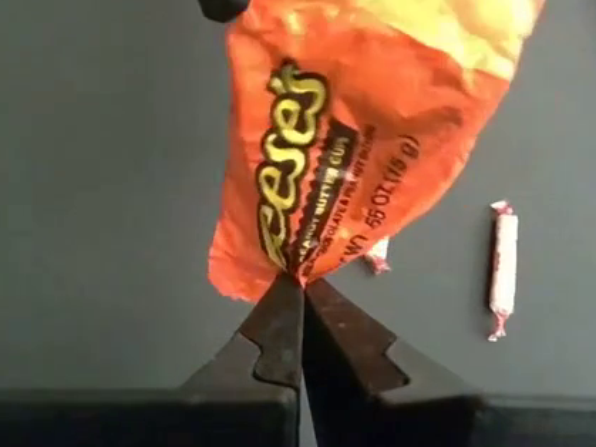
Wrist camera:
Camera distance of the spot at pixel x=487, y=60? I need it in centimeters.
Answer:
7.9 centimeters.
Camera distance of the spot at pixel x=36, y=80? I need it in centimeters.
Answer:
22.0 centimeters.
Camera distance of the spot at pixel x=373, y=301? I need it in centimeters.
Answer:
27.0 centimeters.
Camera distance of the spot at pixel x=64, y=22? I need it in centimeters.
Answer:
23.1 centimeters.
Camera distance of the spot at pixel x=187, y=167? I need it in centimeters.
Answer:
24.2 centimeters.
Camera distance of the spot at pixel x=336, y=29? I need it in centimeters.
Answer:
8.2 centimeters.
